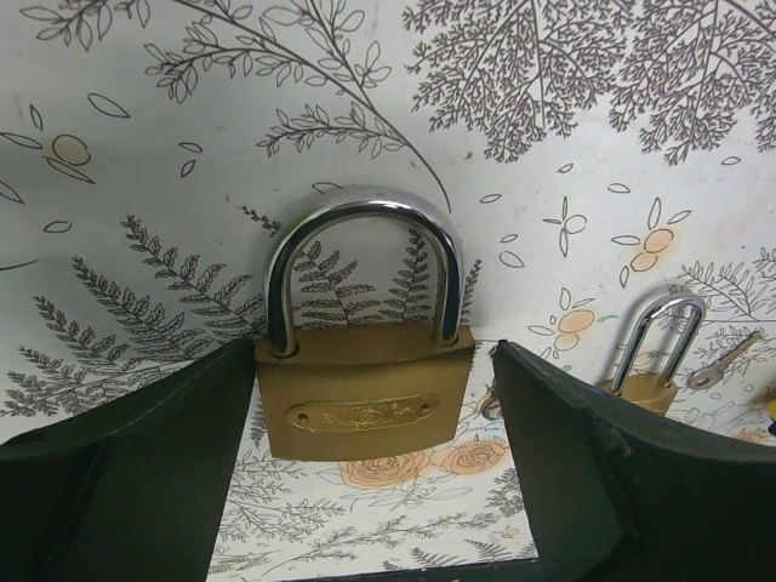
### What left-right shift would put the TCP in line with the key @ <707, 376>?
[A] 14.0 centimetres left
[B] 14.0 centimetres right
[B]

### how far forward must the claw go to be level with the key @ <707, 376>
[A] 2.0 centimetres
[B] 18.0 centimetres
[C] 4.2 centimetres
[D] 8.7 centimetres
[A]

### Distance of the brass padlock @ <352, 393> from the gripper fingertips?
1.4 centimetres

